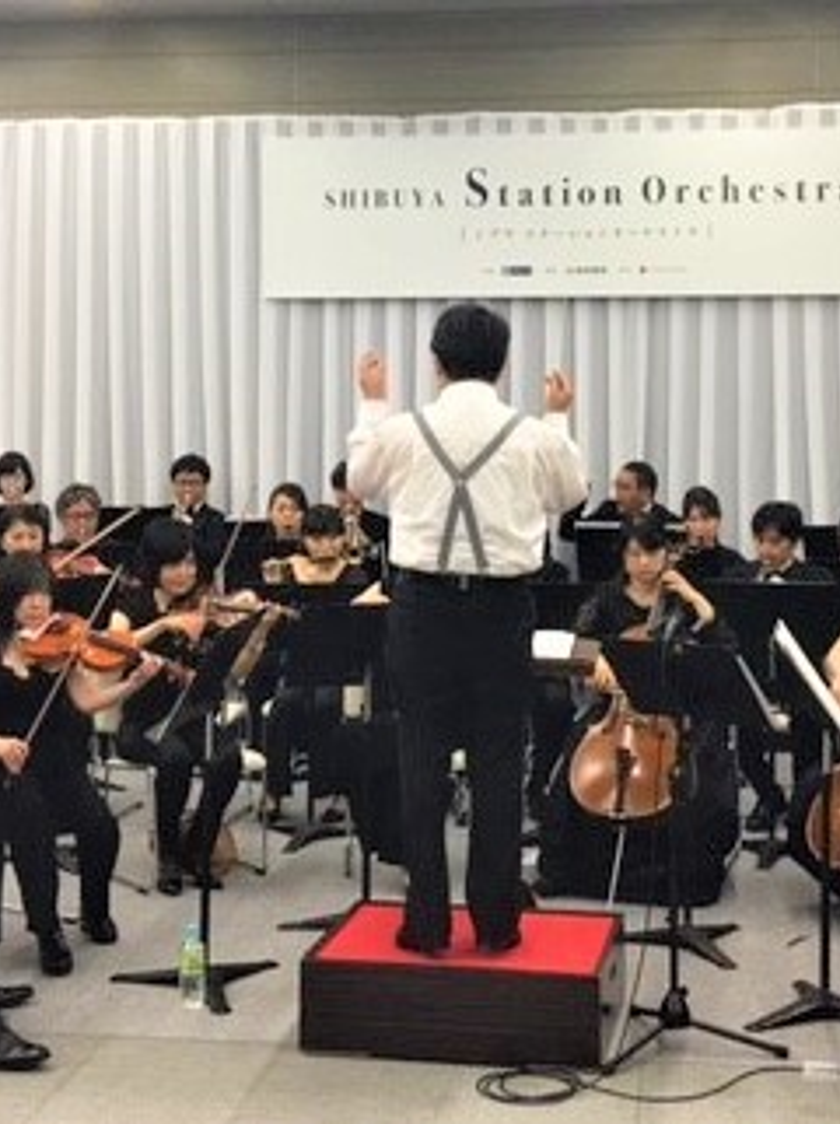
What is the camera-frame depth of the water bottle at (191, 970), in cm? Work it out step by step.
Edges: (194, 921), (192, 1009)
Physical size across the line of sight: about 24.6 cm
Size in the image = sqrt((194 - 192)^2 + (1009 - 921)^2) = 88 px
Focal length: about 1630 px
Depth = focal length * physical size / size in the image = 1630 * 24.6 / 88 = 455.7 cm
